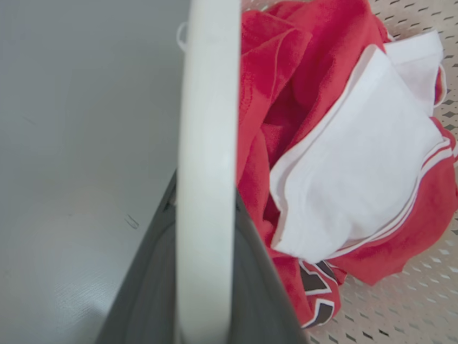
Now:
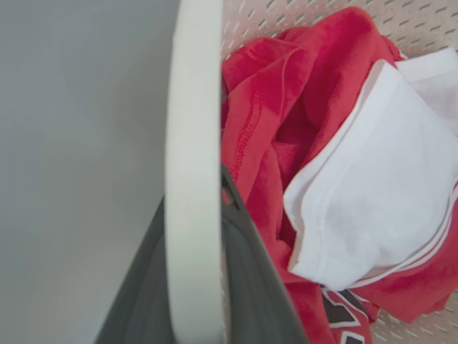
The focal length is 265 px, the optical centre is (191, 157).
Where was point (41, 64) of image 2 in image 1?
out of view
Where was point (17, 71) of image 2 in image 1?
out of view
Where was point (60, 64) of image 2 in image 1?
out of view
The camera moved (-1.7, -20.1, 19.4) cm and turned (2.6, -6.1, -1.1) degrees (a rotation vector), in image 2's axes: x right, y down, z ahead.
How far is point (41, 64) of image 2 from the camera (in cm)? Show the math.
Same point in image 1: out of view, so can't triangulate
Depth by eye ≈ 20.3 cm
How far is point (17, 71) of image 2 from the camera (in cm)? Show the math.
Same point in image 1: out of view, so can't triangulate
Depth by eye ≈ 20.1 cm
